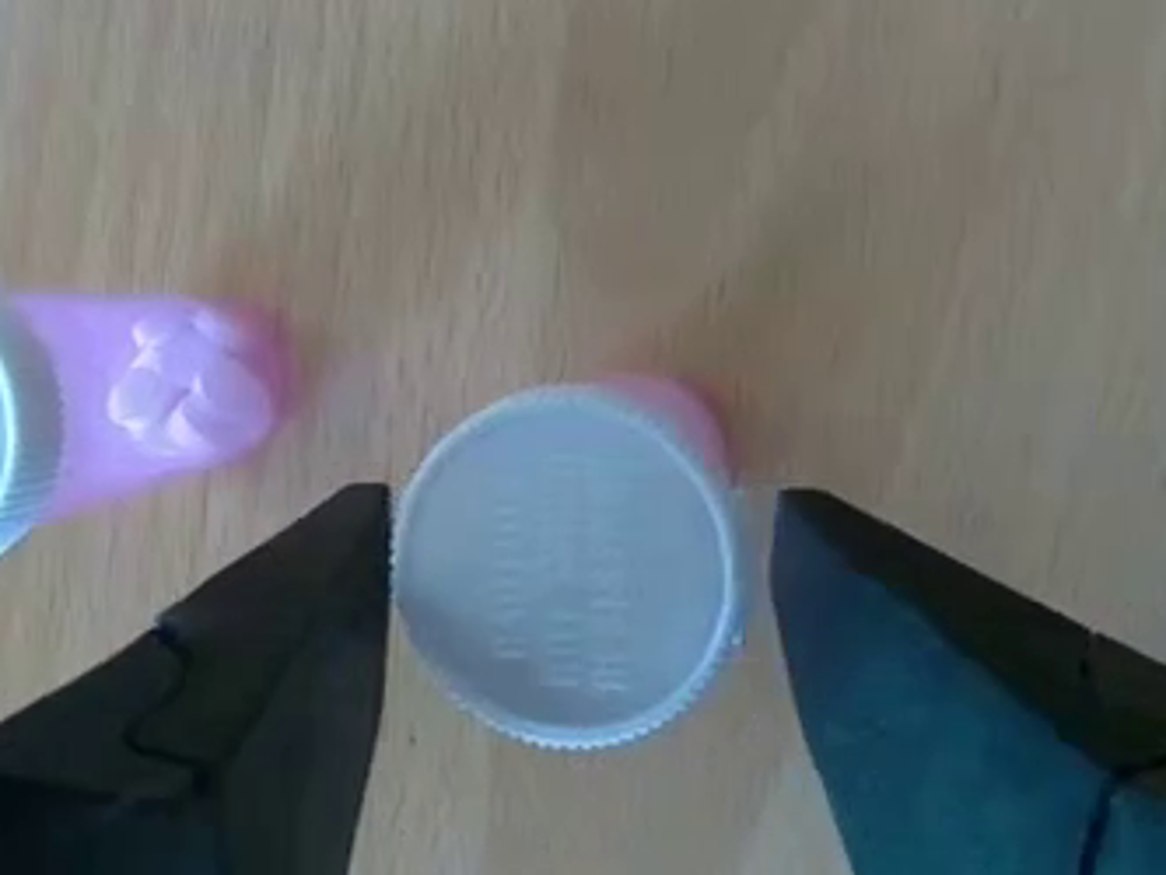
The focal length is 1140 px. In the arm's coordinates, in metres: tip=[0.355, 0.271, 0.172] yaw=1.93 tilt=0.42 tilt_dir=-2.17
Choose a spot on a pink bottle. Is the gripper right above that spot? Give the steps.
Pink bottle: at (565, 568)
Spot straight below the gripper: (606, 543)
Error right in the picture ≈ -0.001 m
Error up in the picture ≈ 0.001 m
Picture right, in the arm's axes = (cos(yaw), sin(yaw)) = (cos(1.93), sin(1.93)) = (-0.352, 0.936)
Picture up, in the arm's axes = (-sin(yaw), cos(yaw)) = (-0.936, -0.352)
Move = error right · picture right + error up · picture up = -0.001 · (-0.352, 0.936) + 0.001 · (-0.936, -0.352) = (-0.001, -0.001) m
Goal = tip + move = (0.355, 0.271) + (-0.001, -0.001) = (0.354, 0.270) m
Distance to move = √((-0.001)² + (-0.001)²) = 0.001 m
Lined up (within 0.02 m)? 0.001 < 0.02, so yes
